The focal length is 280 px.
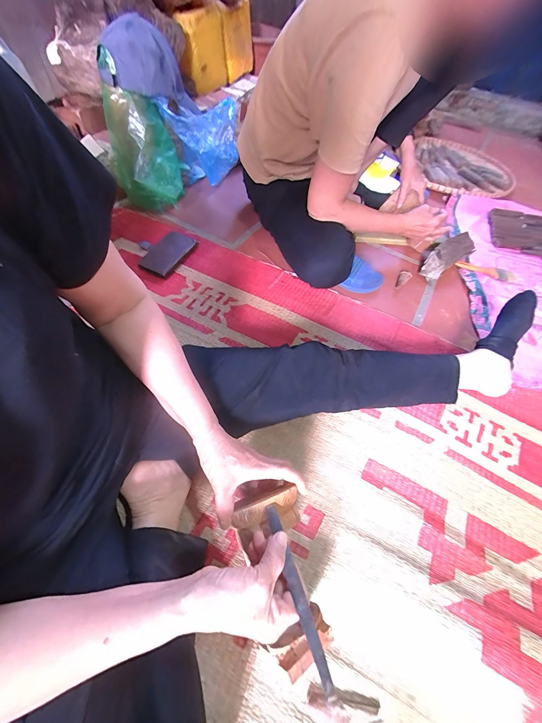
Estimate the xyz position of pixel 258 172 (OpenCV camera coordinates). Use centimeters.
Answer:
(-3.2, -48.1, 72.5)

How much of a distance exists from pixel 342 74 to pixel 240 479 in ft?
2.13

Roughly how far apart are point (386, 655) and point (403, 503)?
188mm

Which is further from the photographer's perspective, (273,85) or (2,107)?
(273,85)

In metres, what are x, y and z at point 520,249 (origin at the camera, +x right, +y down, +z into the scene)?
(0.736, -0.329, 0.841)

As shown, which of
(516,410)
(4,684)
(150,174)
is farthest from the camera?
(150,174)

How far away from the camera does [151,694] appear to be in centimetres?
26.9

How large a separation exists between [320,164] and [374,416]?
49.7cm

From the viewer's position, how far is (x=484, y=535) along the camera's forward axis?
1.457ft

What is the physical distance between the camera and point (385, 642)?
0.37 metres

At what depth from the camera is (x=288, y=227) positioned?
2.323 ft

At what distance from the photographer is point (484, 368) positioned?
0.56 metres

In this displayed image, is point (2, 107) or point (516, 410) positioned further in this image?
point (516, 410)

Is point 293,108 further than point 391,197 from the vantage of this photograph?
No

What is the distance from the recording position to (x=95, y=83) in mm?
712

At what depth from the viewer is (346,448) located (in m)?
0.51

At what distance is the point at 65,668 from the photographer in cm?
22.3

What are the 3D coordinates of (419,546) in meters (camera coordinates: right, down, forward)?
(0.223, 0.277, 0.428)

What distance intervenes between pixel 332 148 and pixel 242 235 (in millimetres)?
318

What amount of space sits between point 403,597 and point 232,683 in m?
0.24

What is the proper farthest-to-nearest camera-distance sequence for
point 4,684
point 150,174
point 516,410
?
point 150,174
point 516,410
point 4,684

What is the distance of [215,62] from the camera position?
36.58 inches

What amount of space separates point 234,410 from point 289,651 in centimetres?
27.9
